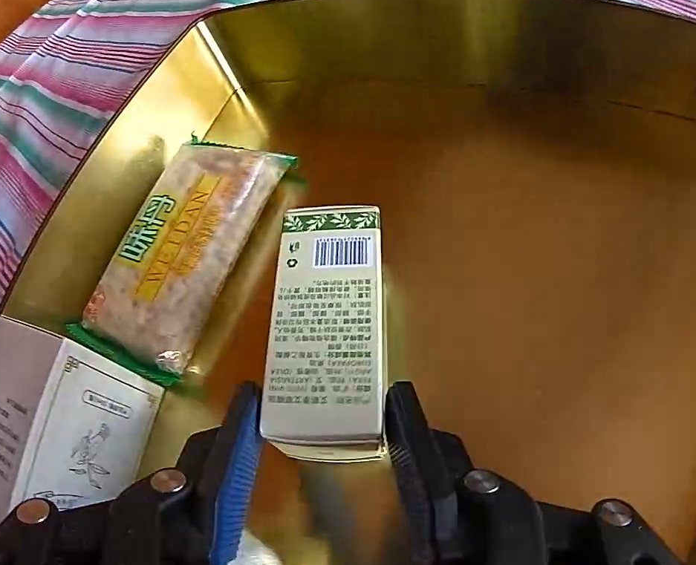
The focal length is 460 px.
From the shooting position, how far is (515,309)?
144 millimetres

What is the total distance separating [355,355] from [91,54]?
0.400 m

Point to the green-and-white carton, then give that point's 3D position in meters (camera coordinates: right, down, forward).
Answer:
[325, 327], at (-0.006, 0.011, 0.115)

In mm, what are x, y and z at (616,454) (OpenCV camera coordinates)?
(83, 53, 116)

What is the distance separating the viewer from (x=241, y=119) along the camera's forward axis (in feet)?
0.720

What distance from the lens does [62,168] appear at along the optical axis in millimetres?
254

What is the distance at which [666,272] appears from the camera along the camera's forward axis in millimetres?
134

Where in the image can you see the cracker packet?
[186,260]

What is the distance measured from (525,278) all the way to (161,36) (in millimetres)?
324

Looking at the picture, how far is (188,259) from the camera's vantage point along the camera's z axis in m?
0.161

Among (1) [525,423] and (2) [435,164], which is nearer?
(1) [525,423]

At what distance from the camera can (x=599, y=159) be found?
159mm

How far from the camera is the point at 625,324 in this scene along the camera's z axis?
13.2cm

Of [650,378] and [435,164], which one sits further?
[435,164]

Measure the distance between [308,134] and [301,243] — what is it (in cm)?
9.3

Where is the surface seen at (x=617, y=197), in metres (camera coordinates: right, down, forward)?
(0.103, -0.032, 0.151)

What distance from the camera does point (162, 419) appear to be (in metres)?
0.157

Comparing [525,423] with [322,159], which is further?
[322,159]

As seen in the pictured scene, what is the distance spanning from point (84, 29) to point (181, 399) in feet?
1.483
